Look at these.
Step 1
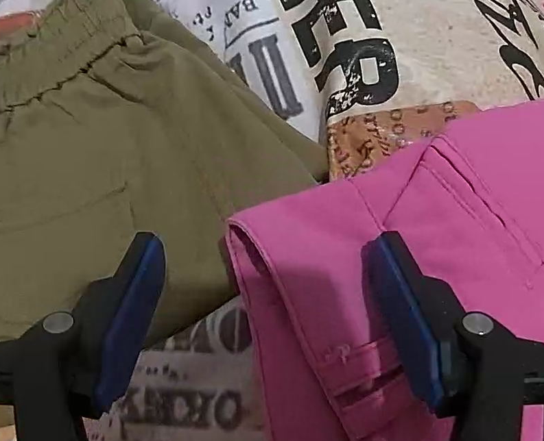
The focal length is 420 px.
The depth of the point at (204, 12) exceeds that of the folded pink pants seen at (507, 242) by 79 mm.
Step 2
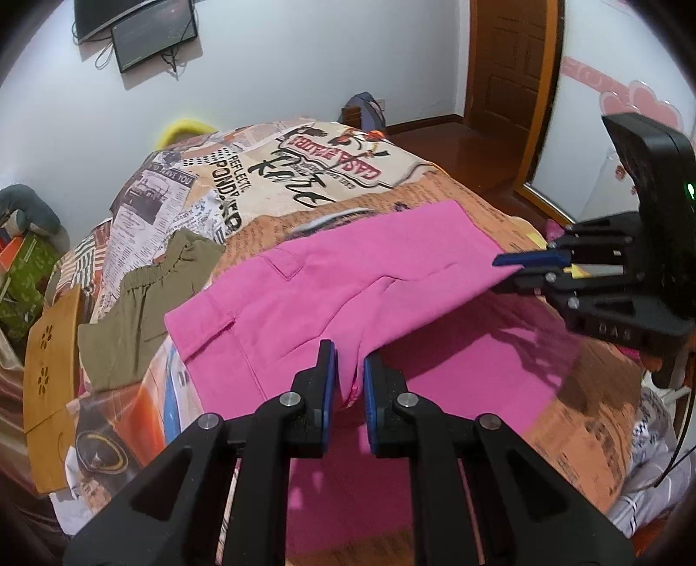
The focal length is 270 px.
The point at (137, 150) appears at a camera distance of 908 mm.
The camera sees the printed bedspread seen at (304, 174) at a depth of 462 mm.
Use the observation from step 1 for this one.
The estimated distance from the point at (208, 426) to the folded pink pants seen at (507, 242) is 111 mm.
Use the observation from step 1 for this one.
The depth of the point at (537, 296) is 117 mm.
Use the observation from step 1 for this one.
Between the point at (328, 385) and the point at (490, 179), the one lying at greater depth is the point at (490, 179).
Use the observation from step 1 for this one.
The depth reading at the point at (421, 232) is 120 mm.
